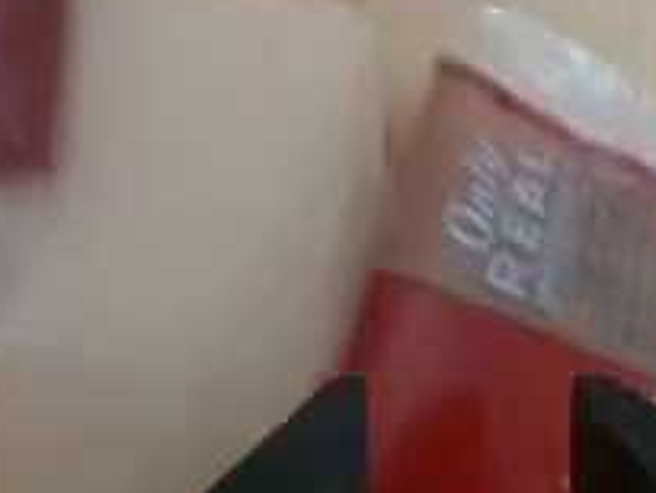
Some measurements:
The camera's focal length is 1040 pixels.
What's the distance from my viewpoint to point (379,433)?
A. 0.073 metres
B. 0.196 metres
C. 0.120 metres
C
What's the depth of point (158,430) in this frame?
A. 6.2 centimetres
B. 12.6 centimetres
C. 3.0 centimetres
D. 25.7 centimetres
B
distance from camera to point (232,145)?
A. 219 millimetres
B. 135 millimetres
B
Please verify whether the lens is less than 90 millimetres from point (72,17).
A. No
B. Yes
A
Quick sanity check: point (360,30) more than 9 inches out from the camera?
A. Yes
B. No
B
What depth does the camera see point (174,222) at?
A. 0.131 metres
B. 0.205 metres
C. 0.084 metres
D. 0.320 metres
A
